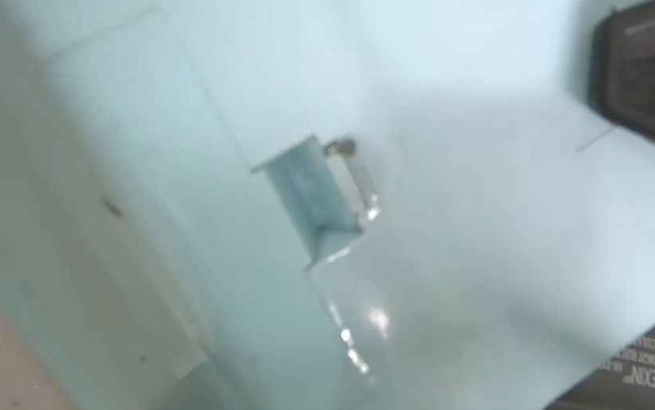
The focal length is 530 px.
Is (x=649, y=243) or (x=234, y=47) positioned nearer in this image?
(x=234, y=47)

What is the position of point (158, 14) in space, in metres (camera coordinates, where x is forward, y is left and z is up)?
(0.062, 0.018, 0.020)

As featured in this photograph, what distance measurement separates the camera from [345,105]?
6.9cm

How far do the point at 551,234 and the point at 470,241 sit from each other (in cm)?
1.5

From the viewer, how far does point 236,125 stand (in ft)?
0.217

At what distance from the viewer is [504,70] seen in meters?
0.074

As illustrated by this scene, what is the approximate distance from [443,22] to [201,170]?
0.119 ft

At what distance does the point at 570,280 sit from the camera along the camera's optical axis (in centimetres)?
8.3

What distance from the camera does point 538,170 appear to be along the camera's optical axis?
7.8 centimetres

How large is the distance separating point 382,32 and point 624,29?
3.7cm

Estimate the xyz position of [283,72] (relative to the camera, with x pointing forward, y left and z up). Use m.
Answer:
(0.066, 0.005, 0.015)

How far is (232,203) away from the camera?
68mm

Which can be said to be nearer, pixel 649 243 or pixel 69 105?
pixel 69 105

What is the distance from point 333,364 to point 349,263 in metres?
0.013

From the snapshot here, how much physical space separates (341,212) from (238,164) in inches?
0.56

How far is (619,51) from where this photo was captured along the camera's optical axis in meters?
0.072

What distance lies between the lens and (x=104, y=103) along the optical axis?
0.064m

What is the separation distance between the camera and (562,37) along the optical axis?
75 mm

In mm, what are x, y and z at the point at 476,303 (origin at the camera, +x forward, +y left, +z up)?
(79, -23, -14)
